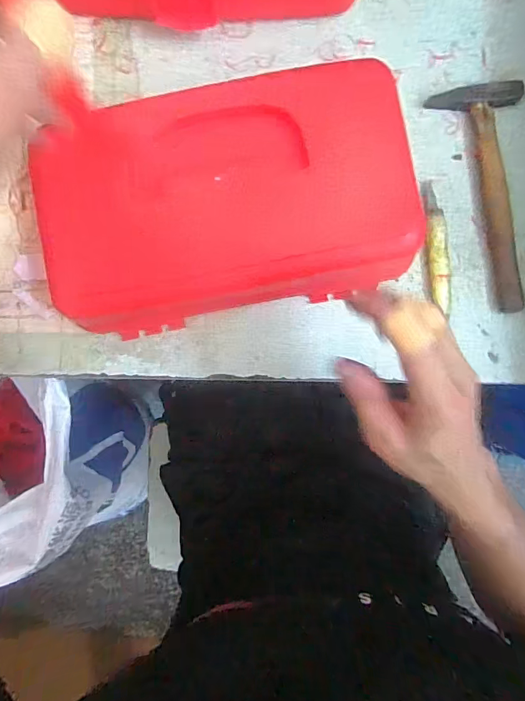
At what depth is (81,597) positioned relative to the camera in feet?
3.691

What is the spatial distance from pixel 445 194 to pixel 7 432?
0.917m

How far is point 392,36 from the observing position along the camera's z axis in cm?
43.3

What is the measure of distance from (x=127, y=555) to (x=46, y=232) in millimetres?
1047

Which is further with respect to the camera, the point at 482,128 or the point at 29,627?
the point at 29,627

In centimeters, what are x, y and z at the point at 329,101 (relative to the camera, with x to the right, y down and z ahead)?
(5.7, -21.0, 35.3)

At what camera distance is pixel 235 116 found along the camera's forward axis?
351mm

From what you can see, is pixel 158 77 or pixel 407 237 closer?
pixel 407 237

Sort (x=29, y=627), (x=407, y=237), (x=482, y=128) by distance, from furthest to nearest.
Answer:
1. (x=29, y=627)
2. (x=482, y=128)
3. (x=407, y=237)

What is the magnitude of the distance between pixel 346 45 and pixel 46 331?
43.4 centimetres

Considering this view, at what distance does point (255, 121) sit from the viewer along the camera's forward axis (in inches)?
13.90

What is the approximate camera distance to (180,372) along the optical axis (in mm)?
438

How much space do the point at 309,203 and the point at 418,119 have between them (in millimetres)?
175

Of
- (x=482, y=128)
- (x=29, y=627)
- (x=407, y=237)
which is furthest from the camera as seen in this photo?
(x=29, y=627)

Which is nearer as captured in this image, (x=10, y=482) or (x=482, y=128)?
(x=482, y=128)

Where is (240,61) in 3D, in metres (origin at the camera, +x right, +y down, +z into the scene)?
(-0.024, -0.302, 0.436)

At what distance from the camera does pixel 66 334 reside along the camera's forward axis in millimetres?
446

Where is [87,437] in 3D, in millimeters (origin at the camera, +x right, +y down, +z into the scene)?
(-334, 167, 798)

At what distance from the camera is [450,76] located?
0.430 m

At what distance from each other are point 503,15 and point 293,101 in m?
0.267

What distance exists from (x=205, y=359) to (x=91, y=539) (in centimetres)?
97.5

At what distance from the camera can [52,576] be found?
111.6cm

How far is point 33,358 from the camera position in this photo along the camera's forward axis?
17.58 inches
